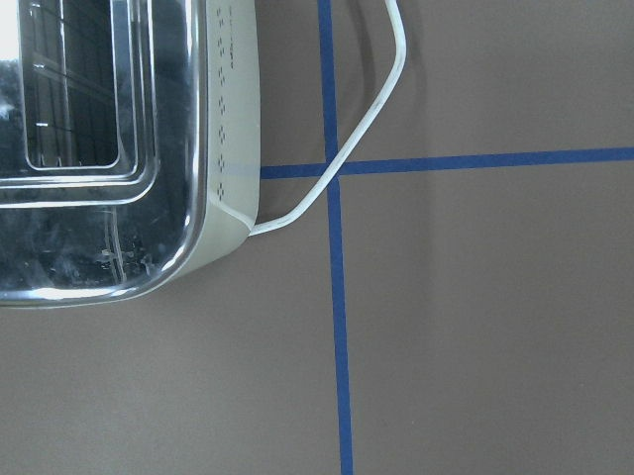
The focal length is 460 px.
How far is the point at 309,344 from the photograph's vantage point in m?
0.370

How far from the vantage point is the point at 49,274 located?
0.604 feet

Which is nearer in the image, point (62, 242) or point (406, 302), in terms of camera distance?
point (62, 242)

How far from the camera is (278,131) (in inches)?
14.08

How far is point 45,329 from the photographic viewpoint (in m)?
0.374

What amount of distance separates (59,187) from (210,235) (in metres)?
0.064

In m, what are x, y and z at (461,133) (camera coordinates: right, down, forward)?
(0.111, -0.082, 0.354)

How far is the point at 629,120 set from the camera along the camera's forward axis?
1.150 feet

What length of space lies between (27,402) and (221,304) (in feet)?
0.600

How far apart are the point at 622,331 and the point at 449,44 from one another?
0.864 ft

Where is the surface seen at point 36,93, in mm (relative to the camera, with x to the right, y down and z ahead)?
(-118, -61, 192)

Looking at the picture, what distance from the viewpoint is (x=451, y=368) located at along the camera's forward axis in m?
0.368

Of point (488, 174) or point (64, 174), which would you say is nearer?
point (64, 174)

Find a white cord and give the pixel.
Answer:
(363, 125)

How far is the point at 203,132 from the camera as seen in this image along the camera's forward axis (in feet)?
0.606

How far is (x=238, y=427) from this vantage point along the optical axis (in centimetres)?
37.6

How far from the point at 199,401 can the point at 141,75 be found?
0.918ft
